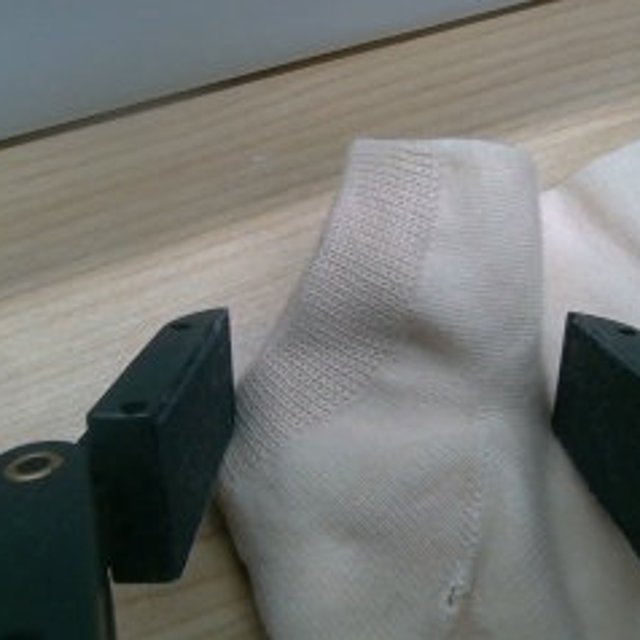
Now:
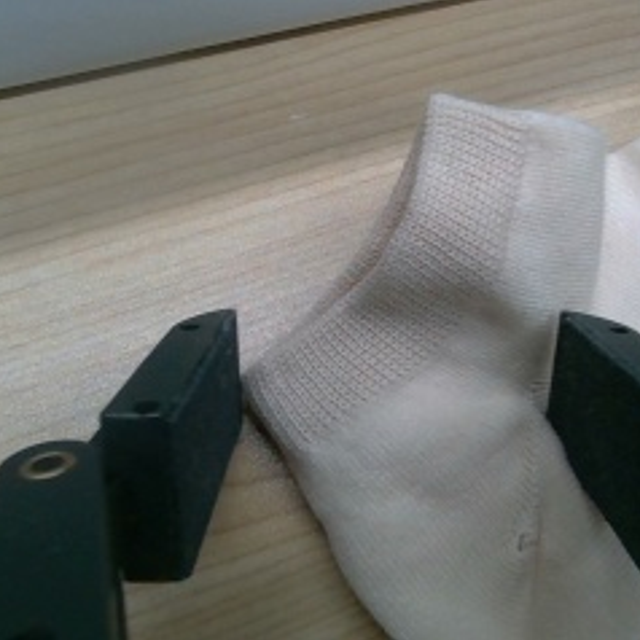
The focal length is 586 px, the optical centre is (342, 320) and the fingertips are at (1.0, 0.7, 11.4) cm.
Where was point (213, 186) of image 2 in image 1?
[174, 233]
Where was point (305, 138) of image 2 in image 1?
[267, 179]
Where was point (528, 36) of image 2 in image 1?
[496, 63]
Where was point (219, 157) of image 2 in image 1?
[181, 203]
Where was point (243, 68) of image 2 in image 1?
[206, 114]
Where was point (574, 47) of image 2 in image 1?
[543, 71]
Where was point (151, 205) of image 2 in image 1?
[113, 255]
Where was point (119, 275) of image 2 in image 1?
[78, 328]
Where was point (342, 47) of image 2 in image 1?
[307, 86]
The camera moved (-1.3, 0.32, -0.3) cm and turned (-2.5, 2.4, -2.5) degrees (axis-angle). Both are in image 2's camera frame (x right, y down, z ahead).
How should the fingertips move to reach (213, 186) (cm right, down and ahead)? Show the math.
In image 1: (174, 233)
Lens distortion: small
With the camera's turn undone = (174, 233) rotated by (2.5, -2.4, 2.5) degrees = (150, 197)
Shift in x = 150 - 213 = -63 px
Pixels from centre = 150 - 342 = -192 px
Depth = (focal length * move right - pixels from centre * move ahead) / shift = (586 * (-1.3) - (-192) * (-0.3)) / (-63) = (-761.8 - 57.6) / (-63) = -819.4 / (-63) = 13.0 cm
Right of the camera = (x - centre x) * depth / focal length = (213 - 342) * 13.0 / 586 = -2.9 cm
Down from the camera = (y - centre y) * depth / focal length = (186 - 320) * 13.0 / 586 = -3.0 cm
Offset = (right, down, depth) - fingertips = (-2.9, -3.0, 13.0) - (1.0, 0.7, 11.4) = (-3.9, -3.7, 1.6) cm
Between the fingers? no
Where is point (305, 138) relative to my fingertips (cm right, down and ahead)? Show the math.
In image 1: (267, 179)
Lens distortion: small
With the camera's turn undone = (267, 179) rotated by (2.5, -2.4, 2.5) degrees = (248, 147)
Shift in x = 248 - 305 = -57 px
Pixels from centre = 248 - 342 = -94 px
Depth = (focal length * move right - pixels from centre * move ahead) / shift = (586 * (-1.3) - (-94) * (-0.3)) / (-57) = (-761.8 - 28.2) / (-57) = -790 / (-57) = 13.9 cm
Right of the camera = (x - centre x) * depth / focal length = (305 - 342) * 13.9 / 586 = -0.9 cm
Down from the camera = (y - centre y) * depth / focal length = (138 - 320) * 13.9 / 586 = -4.3 cm
Offset = (right, down, depth) - fingertips = (-0.9, -4.3, 13.9) - (1.0, 0.7, 11.4) = (-1.9, -5.0, 2.5) cm
Between the fingers? no
